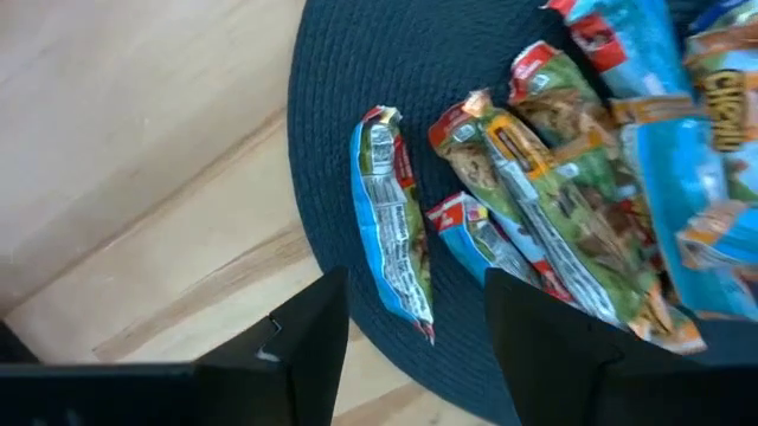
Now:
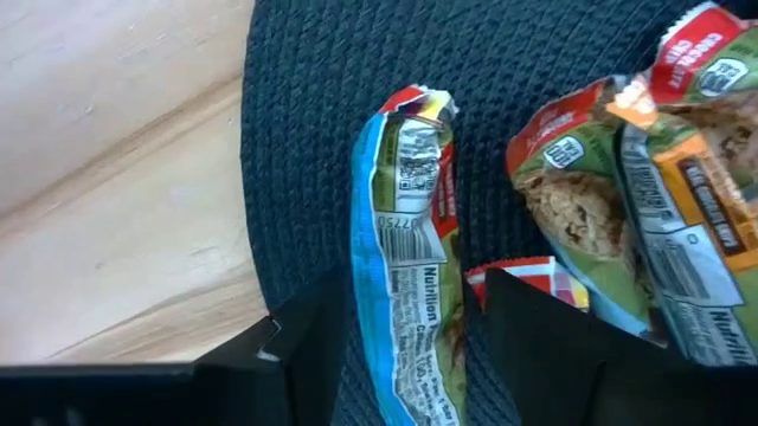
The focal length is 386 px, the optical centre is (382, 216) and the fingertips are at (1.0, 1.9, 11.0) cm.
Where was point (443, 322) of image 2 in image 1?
[411, 238]
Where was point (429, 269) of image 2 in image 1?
[398, 207]
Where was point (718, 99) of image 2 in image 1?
[537, 96]
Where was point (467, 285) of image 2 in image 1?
[427, 219]
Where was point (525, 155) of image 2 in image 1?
[443, 137]
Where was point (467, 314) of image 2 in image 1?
[427, 234]
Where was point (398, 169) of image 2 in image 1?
[372, 151]
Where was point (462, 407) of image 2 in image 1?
[427, 289]
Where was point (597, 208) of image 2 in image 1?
[483, 161]
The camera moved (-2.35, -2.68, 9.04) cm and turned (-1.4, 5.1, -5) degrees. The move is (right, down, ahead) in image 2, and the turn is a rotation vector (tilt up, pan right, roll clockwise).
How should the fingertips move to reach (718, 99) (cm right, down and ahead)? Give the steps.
Match in image 1: (537, 96)
Lens distortion: small
Without the rotation = (537, 96) rotated by (1.4, -5.1, 5) degrees = (509, 102)
Shift in x = 509 − 718 = -209 px
Pixels from centre = 509 − 382 = 127 px
Depth = (focal length × move right − pixels from centre × move ahead) ÷ shift = (386 × (-2.35) − 127 × 9.04) ÷ (-209) = (-907.1 − 1148.08) ÷ (-209) = -2055.18 ÷ (-209) = 9.8 cm
Right of the camera = (x − centre x) × depth ÷ focal length = (718 − 382) × 9.8 ÷ 386 = 8.5 cm
Down from the camera = (y − centre y) × depth ÷ focal length = (99 − 216) × 9.8 ÷ 386 = -3.0 cm
Offset = (right, down, depth) − fingertips = (8.5, -3.0, 9.8) − (1.0, 1.9, 11.0) = (7.5, -4.9, -1.2) cm
Between the fingers? no
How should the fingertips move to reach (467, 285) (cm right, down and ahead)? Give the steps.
Match in image 1: (427, 219)
Lens distortion: small
Without the rotation = (427, 219) rotated by (1.4, -5.1, 5) degrees = (392, 212)
Shift in x = 392 − 467 = -75 px
Pixels from centre = 392 − 382 = 10 px
Depth = (focal length × move right − pixels from centre × move ahead) ÷ shift = (386 × (-2.35) − 10 × 9.04) ÷ (-75) = (-907.1 − 90.4) ÷ (-75) = -997.5 ÷ (-75) = 13.3 cm
Right of the camera = (x − centre x) × depth ÷ focal length = (467 − 382) × 13.3 ÷ 386 = 2.9 cm
Down from the camera = (y − centre y) × depth ÷ focal length = (285 − 216) × 13.3 ÷ 386 = 2.4 cm
Offset = (right, down, depth) − fingertips = (2.9, 2.4, 13.3) − (1.0, 1.9, 11.0) = (1.9, 0.5, 2.3) cm
Between the fingers? no
